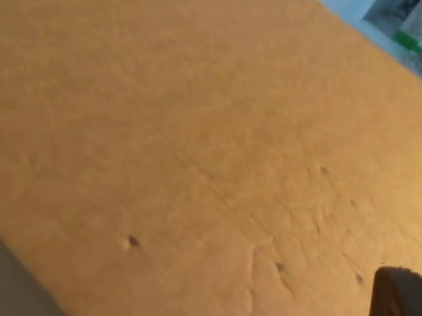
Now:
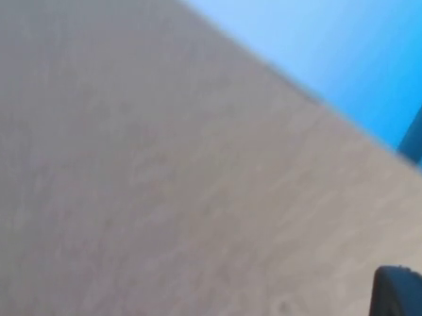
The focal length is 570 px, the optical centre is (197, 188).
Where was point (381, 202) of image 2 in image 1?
[387, 88]
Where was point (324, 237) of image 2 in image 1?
[345, 112]
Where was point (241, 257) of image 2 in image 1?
[274, 120]
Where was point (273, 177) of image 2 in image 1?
[288, 52]
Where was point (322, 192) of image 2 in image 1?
[334, 72]
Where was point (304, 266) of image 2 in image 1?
[333, 136]
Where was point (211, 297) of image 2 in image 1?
[255, 154]
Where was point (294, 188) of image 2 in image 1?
[309, 64]
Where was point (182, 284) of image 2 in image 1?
[226, 138]
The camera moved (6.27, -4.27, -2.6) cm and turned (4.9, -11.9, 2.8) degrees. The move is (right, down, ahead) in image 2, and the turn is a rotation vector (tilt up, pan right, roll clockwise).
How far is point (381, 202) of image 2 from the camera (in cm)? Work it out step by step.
Same point in image 1: (387, 88)
Lens distortion: small
Without the rotation = (387, 88) rotated by (-4.9, 11.9, -2.8) degrees = (522, 118)
Shift in x = 522 − 381 = 141 px
Pixels from centre = 522 − 197 = 325 px
Depth = (focal length × move right − pixels from centre × move ahead) / shift = (570 × 6.27 − 325 × (-2.6)) / 141 = (3573.9 − (-845)) / 141 = 4418.9 / 141 = 31.3 cm
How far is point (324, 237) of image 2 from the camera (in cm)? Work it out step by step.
Same point in image 1: (345, 112)
Lens distortion: small
Without the rotation = (345, 112) rotated by (-4.9, 11.9, -2.8) degrees = (476, 147)
Shift in x = 476 − 324 = 152 px
Pixels from centre = 476 − 197 = 279 px
Depth = (focal length × move right − pixels from centre × move ahead) / shift = (570 × 6.27 − 279 × (-2.6)) / 152 = (3573.9 − (-725.4)) / 152 = 4299.3 / 152 = 28.3 cm
